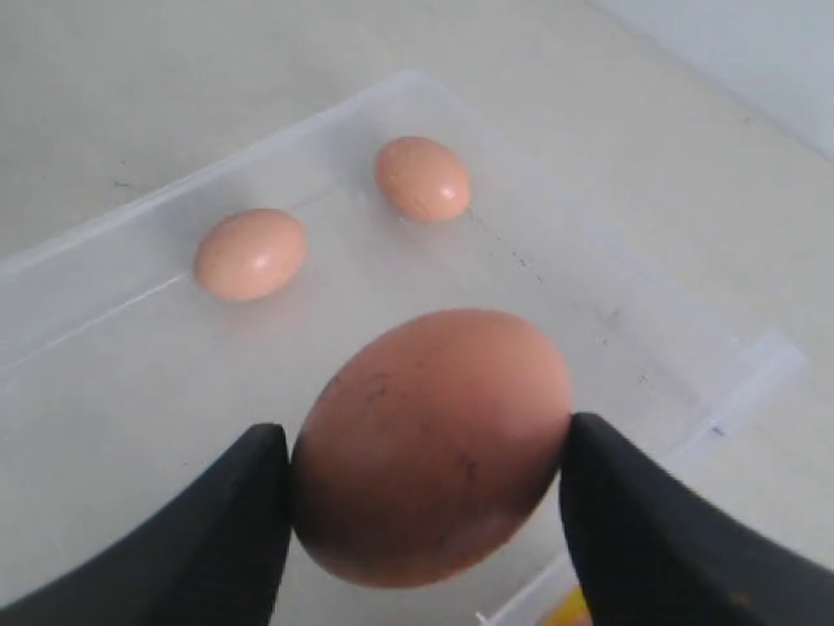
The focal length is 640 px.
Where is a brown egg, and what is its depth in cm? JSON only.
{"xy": [250, 254], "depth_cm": 30.5}
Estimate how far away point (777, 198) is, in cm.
39.9
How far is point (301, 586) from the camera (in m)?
0.100
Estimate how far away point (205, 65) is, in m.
0.422
